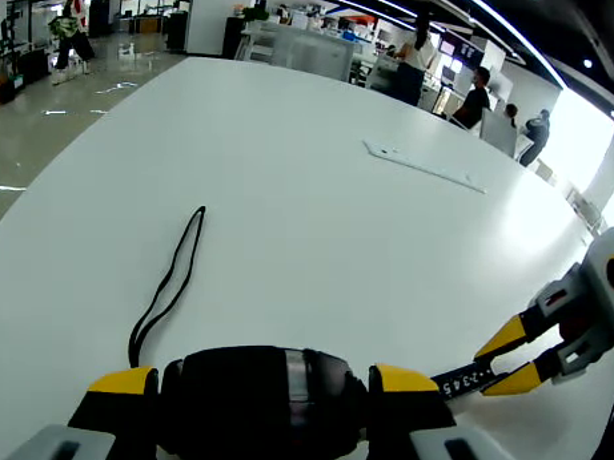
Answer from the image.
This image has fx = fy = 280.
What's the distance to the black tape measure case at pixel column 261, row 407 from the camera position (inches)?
2.8 inches
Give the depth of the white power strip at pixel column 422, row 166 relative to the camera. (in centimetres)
49.6 centimetres
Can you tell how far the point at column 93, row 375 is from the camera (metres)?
0.117 metres
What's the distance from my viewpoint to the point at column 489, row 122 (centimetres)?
124.0 centimetres
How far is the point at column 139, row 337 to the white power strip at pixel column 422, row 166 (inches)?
20.4 inches
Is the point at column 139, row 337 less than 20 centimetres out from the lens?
Yes
